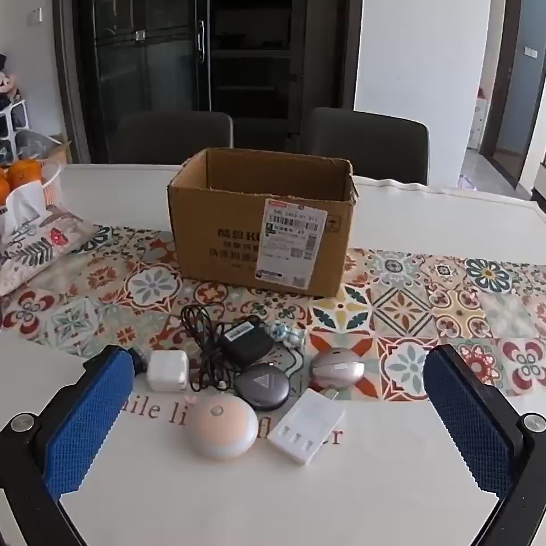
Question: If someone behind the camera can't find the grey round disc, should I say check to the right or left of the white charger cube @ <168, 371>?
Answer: right

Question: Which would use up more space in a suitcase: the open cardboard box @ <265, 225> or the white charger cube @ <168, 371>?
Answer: the open cardboard box

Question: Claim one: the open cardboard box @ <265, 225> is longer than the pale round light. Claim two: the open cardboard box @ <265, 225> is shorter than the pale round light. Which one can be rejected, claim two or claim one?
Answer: claim two

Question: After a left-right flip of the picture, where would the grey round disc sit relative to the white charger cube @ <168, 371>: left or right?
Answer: left

